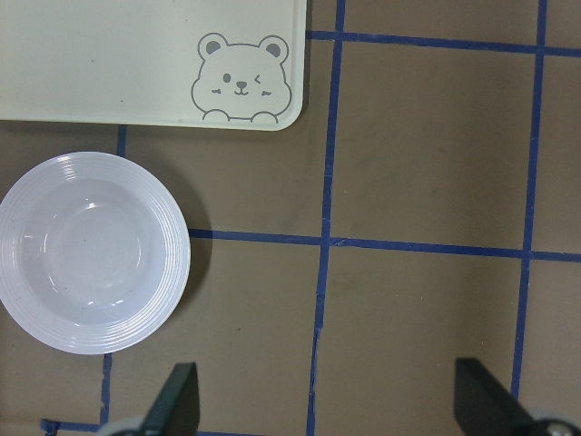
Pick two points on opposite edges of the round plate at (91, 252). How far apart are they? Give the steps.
True size ~ 22.7 cm
Edge pixels: (95, 152), (95, 354)
Size in pixels = 354 - 152 = 202 px
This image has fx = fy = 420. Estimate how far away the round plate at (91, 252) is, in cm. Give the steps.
Distance from the camera = focal length * true size / size in pixels = 420 * 22.7 / 202 = 47.2 cm
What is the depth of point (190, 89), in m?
0.491
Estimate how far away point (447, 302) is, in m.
0.500
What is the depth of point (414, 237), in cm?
49.8
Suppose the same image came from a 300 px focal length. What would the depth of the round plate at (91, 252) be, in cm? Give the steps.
Distance from the camera = focal length * true size / size in pixels = 300 * 22.7 / 202 = 33.7 cm
